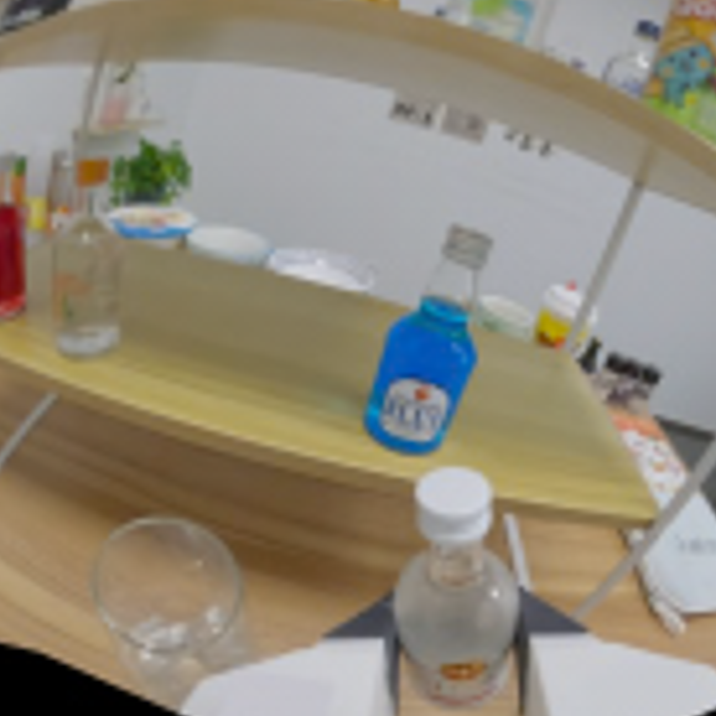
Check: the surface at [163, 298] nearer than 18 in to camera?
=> yep
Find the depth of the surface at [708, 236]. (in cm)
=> approximately 173.3 cm
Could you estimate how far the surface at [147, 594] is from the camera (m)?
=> approximately 0.183 m
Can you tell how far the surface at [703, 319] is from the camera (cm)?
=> approximately 193.7 cm
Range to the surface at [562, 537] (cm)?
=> approximately 38.2 cm
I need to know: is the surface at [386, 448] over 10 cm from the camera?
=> yep
